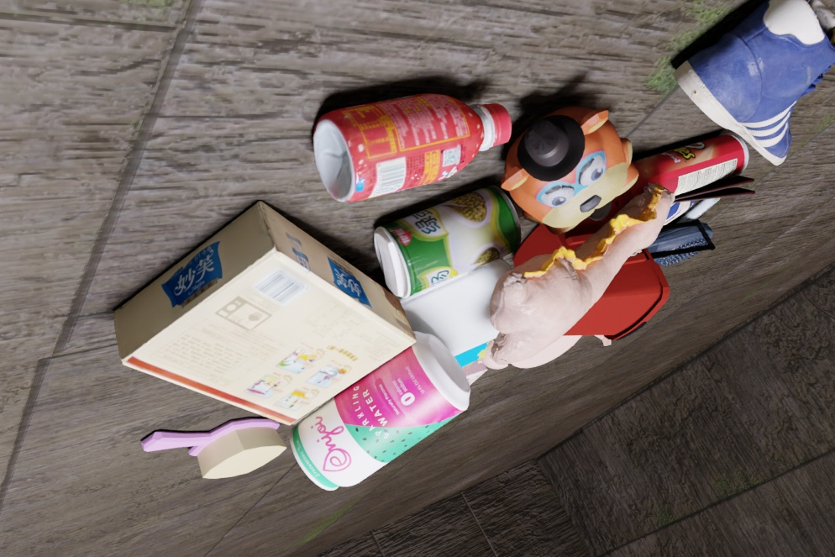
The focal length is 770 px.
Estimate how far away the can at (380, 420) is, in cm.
73.6
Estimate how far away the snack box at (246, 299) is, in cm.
64.0
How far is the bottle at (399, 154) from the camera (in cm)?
52.5
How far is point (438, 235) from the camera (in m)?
0.66
